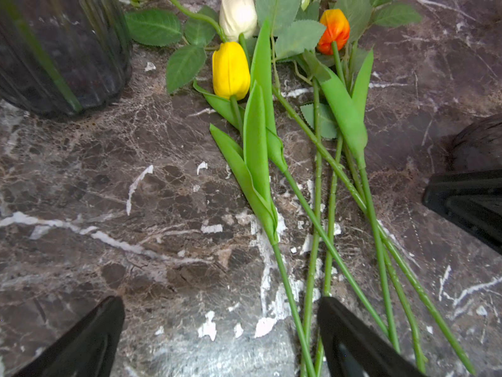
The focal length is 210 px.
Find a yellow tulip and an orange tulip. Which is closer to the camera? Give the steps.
Yellow tulip: at (230, 62), depth ~ 17.7 cm
Orange tulip: at (334, 20), depth ~ 21.0 cm
Compare the depths: 17.7 < 21.0
Answer: yellow tulip
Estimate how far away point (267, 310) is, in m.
0.17
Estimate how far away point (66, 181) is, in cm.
16.2
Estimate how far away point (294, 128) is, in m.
0.22
